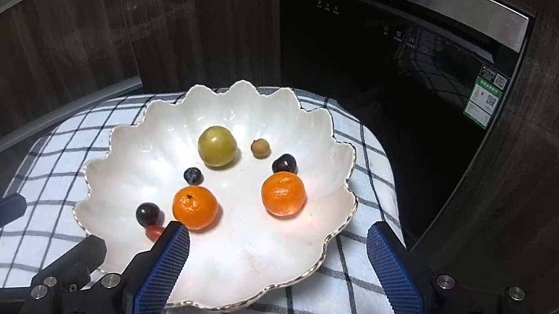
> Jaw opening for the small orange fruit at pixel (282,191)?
4.4 centimeters
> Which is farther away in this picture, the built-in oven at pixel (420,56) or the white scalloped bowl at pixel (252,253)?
the built-in oven
